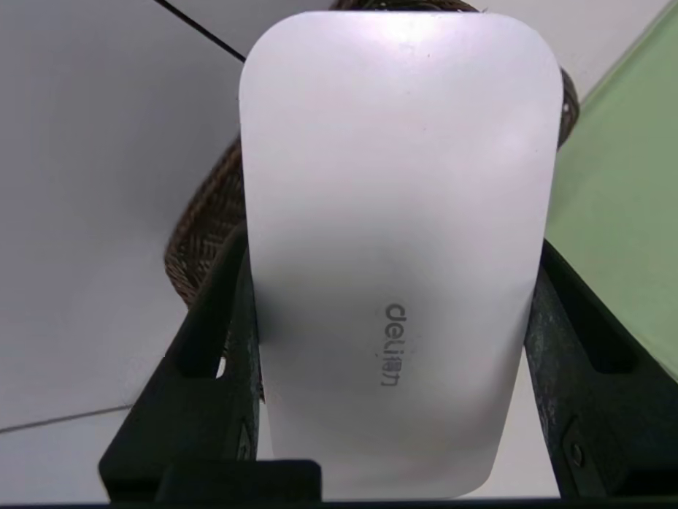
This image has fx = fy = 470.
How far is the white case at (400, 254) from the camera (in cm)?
10.5
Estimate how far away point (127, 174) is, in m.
0.330
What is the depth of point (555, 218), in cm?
35.5
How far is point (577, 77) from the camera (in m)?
0.365
